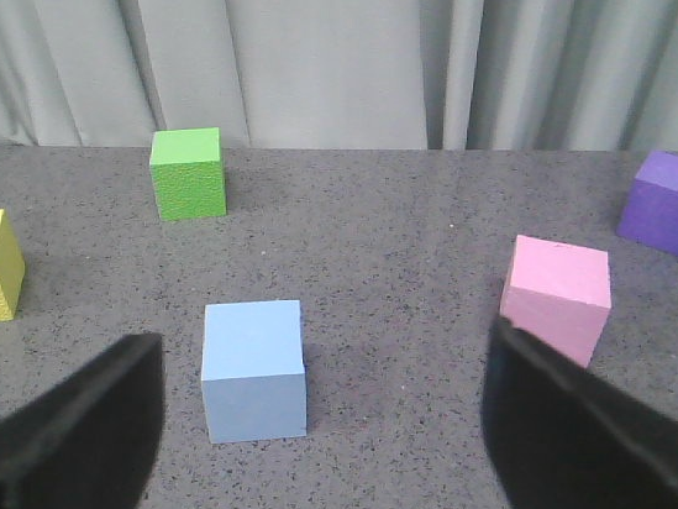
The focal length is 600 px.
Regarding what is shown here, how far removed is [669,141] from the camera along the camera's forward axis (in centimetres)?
69.4

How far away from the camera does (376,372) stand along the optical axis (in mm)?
426

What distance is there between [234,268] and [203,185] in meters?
0.087

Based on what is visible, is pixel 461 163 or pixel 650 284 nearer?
pixel 650 284

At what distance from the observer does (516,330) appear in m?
0.104

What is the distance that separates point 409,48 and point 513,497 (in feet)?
1.840

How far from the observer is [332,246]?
1.746 feet

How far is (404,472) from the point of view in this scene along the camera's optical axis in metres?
0.368

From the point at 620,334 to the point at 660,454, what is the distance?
42.5 cm

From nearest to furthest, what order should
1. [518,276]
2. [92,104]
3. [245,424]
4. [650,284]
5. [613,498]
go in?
[613,498]
[245,424]
[518,276]
[650,284]
[92,104]

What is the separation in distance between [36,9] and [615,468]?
65.9 centimetres

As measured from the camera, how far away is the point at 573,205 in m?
0.588

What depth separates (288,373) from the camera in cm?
34.6

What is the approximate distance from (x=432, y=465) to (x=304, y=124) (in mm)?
402

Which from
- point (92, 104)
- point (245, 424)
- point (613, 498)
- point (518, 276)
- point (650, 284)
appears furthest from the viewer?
point (92, 104)

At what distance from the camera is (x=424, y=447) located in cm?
38.2

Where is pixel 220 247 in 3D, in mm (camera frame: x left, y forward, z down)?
(104, 529, -6)

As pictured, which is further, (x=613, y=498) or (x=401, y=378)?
(x=401, y=378)

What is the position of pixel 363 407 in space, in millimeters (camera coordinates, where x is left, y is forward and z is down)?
(-16, 404, 100)

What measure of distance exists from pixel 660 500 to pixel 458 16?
1.928 feet

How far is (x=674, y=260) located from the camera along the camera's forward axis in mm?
526

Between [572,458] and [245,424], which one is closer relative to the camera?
[572,458]

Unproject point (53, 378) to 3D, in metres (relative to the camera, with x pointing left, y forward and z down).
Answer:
(0.195, 0.416, 0.085)
